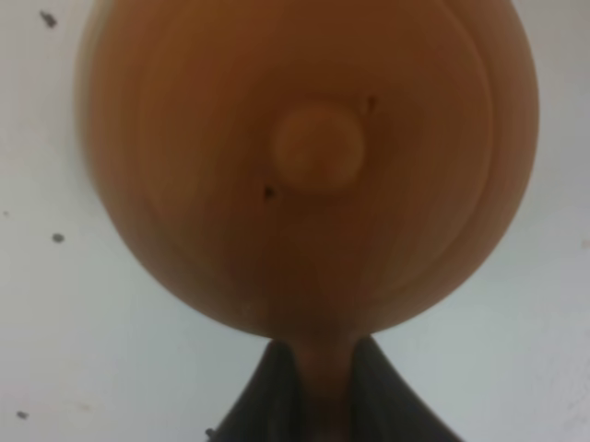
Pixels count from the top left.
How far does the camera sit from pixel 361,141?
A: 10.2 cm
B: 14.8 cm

B

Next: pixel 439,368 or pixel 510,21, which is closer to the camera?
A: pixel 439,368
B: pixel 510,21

B

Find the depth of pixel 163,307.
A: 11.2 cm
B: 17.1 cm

B

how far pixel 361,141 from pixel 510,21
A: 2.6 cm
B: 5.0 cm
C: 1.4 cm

B

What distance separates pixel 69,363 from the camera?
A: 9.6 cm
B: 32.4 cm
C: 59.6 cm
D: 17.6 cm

D

